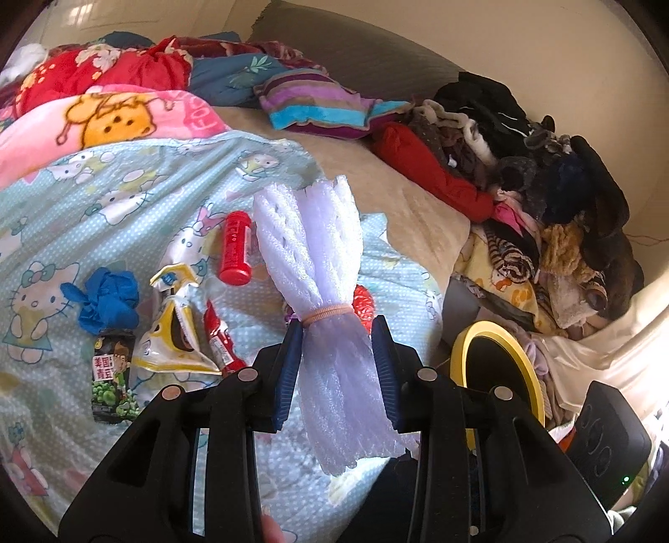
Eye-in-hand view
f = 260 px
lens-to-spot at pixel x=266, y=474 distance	149 millimeters
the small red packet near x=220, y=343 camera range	198 millimeters
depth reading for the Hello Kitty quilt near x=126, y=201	243 millimeters
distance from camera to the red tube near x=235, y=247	267 millimeters
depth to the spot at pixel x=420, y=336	335 millimeters
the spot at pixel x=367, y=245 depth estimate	395 millimeters
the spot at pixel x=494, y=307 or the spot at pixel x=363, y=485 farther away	the spot at pixel x=494, y=307
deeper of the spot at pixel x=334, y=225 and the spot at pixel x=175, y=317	the spot at pixel x=175, y=317
